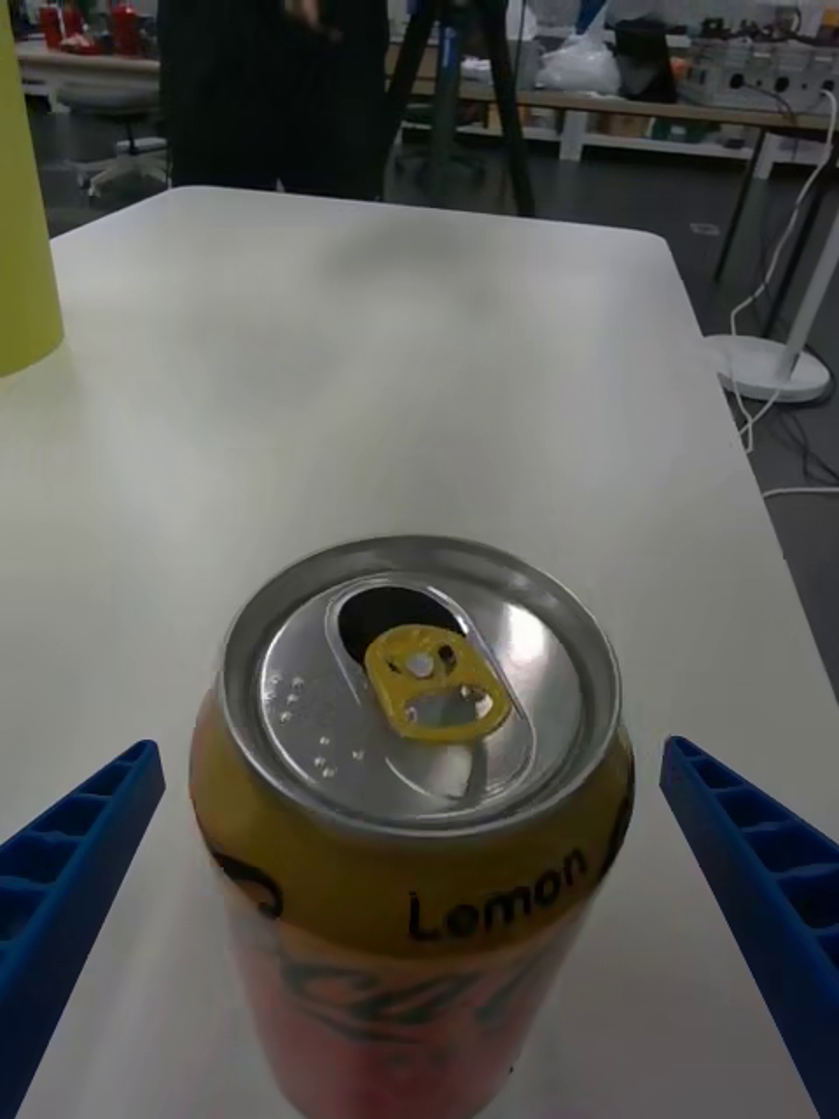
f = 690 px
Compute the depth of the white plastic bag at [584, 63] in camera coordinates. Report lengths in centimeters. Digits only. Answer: 226.0
